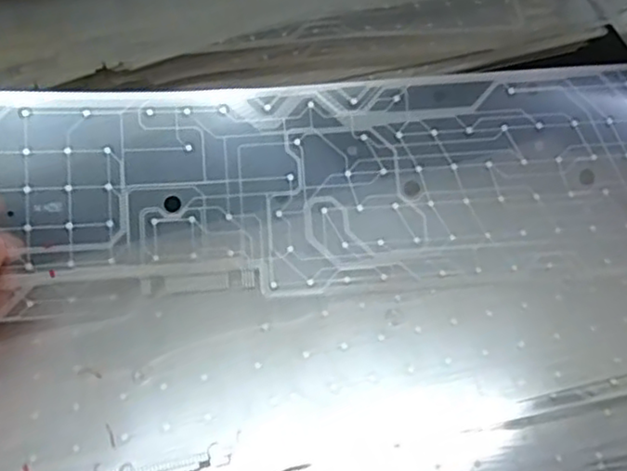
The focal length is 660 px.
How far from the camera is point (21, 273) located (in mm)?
331

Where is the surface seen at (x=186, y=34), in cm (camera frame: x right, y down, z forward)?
(-7.7, -12.2, 39.7)

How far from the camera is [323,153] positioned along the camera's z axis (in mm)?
349

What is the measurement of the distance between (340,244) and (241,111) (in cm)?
8.9

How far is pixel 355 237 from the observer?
0.35 m

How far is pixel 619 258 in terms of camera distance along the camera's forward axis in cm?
34.2

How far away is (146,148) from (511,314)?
20.6 cm

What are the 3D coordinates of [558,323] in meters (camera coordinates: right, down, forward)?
(0.124, 0.044, 0.330)

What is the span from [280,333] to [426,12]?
8.28 inches

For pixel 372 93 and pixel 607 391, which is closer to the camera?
pixel 607 391

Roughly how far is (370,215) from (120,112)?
5.53 inches

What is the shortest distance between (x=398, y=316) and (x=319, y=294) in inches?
1.67

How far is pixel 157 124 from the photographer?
347mm

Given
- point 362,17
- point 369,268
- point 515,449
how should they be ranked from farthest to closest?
point 362,17, point 369,268, point 515,449

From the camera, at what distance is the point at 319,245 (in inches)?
13.61

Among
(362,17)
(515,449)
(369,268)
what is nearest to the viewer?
(515,449)

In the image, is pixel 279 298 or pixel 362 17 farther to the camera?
pixel 362 17

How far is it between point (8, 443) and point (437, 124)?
10.15 inches

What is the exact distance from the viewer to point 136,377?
0.33 metres

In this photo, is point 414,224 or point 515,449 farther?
point 414,224

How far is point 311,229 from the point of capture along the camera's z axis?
34.7cm

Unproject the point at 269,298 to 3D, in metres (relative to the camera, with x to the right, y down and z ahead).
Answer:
(-0.022, 0.032, 0.342)

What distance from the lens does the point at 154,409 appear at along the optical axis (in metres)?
0.32
